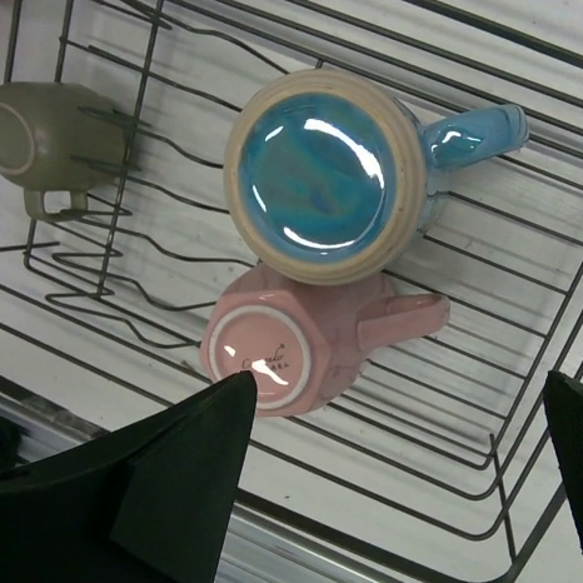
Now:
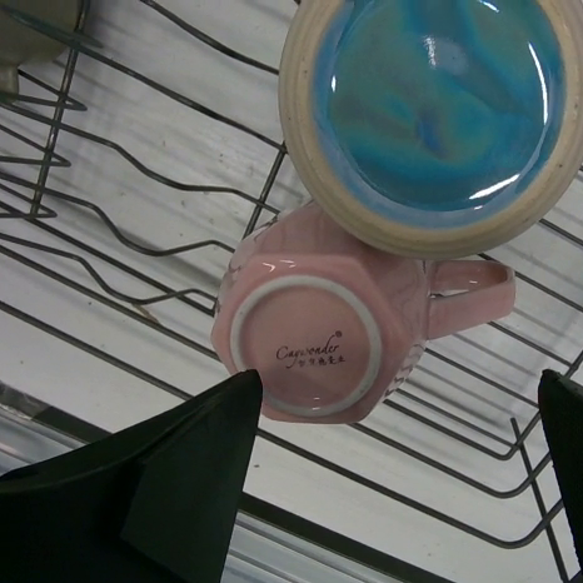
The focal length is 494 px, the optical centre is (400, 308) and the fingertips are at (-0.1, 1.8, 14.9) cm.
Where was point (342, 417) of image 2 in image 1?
[291, 408]
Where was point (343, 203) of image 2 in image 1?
[269, 252]
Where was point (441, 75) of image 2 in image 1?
[321, 163]
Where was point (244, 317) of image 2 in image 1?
[217, 338]
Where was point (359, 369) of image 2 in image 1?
[298, 371]
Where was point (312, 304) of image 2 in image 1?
[261, 326]
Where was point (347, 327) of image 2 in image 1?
[287, 340]
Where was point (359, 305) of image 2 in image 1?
[292, 324]
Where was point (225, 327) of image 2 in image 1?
[206, 347]
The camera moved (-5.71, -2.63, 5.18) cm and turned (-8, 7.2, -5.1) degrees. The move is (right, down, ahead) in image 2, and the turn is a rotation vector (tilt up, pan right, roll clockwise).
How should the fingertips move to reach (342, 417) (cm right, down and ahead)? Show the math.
In image 1: (291, 408)
Lens distortion: small
Without the rotation = (291, 408) rotated by (8, -7.2, 5.1) degrees = (220, 327)
Disparity in x = 220 - 342 = -122 px
Pixels from centre = 220 - 400 = -180 px
Depth = (focal length * move right - pixels from centre * move ahead) / disparity = (494 * (-5.71) - (-180) * 5.18) / (-122) = (-2820.74 - (-932.4)) / (-122) = -1888.34 / (-122) = 15.5 cm
Right of the camera = (x - centre x) * depth / focal length = (342 - 400) * 15.5 / 494 = -1.8 cm
Down from the camera = (y - centre y) * depth / focal length = (417 - 308) * 15.5 / 494 = 3.4 cm
From the fingertips = (right, down, depth) - fingertips = (-1.8, 3.4, 15.5) - (-0.1, 1.8, 14.9) = (-1.7, 1.6, 0.6) cm
Would the fingertips close on that exact spot? maybe
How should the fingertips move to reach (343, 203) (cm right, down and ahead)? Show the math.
In image 1: (269, 252)
Lens distortion: small
Without the rotation = (269, 252) rotated by (8, -7.2, 5.1) degrees = (204, 161)
Disparity in x = 204 - 343 = -139 px
Pixels from centre = 204 - 400 = -196 px
Depth = (focal length * move right - pixels from centre * move ahead) / disparity = (494 * (-5.71) - (-196) * 5.18) / (-139) = (-2820.74 - (-1015.28)) / (-139) = -1805.46 / (-139) = 13.0 cm
Right of the camera = (x - centre x) * depth / focal length = (343 - 400) * 13.0 / 494 = -1.5 cm
Down from the camera = (y - centre y) * depth / focal length = (203 - 308) * 13.0 / 494 = -2.8 cm
From the fingertips = (right, down, depth) - fingertips = (-1.5, -2.8, 13.0) - (-0.1, 1.8, 14.9) = (-1.4, -4.6, -1.9) cm
Would the fingertips close on that exact spot? no
